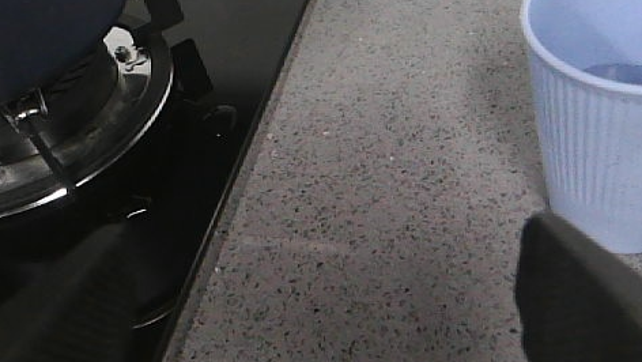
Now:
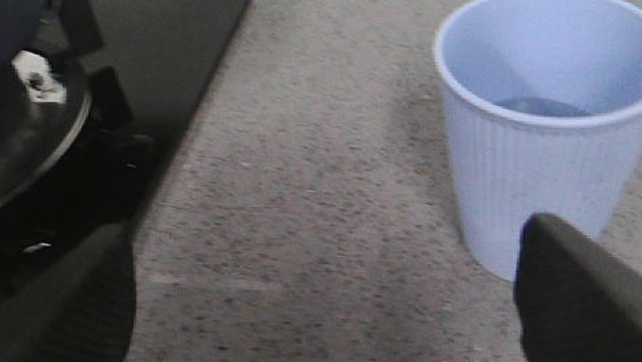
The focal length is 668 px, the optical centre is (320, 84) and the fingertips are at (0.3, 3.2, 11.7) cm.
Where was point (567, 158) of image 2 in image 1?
out of view
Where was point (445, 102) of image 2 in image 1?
[530, 70]
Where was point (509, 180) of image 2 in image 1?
[600, 149]
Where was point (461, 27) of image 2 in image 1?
out of view
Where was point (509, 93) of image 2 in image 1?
[600, 60]
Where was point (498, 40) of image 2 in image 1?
[586, 5]
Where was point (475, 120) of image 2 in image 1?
[563, 88]
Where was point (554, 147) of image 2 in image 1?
out of view
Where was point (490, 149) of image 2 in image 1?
[579, 117]
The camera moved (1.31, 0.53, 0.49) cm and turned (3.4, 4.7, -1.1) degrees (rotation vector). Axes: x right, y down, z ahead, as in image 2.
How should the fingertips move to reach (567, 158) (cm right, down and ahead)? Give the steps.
Same point in image 1: out of view, so can't triangulate
Depth ≈ 22.1 cm
Right of the camera = (x − centre x) × depth / focal length = (567 − 320) × 22.1 / 668 = 8.2 cm
Down from the camera = (y − centre y) × depth / focal length = (158 − 84) × 22.1 / 668 = 2.4 cm
From the fingertips = (right, down, depth) − fingertips = (8.2, 2.4, 22.1) − (0.3, 3.2, 11.7) = (7.9, -0.8, 10.4) cm
Between the fingers? no
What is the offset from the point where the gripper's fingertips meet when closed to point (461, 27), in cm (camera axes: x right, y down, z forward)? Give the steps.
Same point in image 1: out of view, so can't triangulate
Depth ≈ 26.3 cm
Right of the camera = (x − centre x) × depth / focal length = (461 − 320) × 26.3 / 668 = 5.6 cm
Down from the camera = (y − centre y) × depth / focal length = (27 − 84) × 26.3 / 668 = -2.2 cm
From the fingertips = (right, down, depth) − fingertips = (5.6, -2.2, 26.3) − (0.3, 3.2, 11.7) = (5.3, -5.4, 14.6) cm
Between the fingers? no
